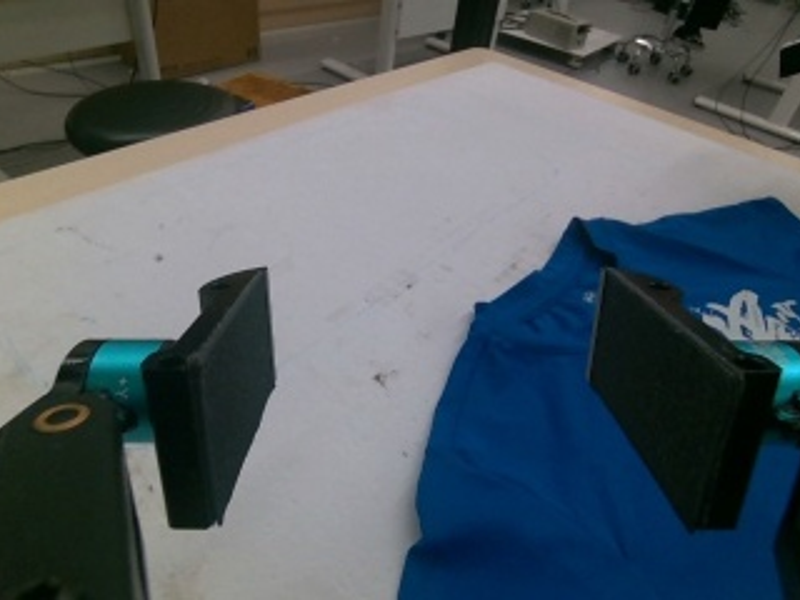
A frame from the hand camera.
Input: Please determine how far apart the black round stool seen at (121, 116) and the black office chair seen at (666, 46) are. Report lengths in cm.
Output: 296.0
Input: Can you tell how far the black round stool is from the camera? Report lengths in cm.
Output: 96.1
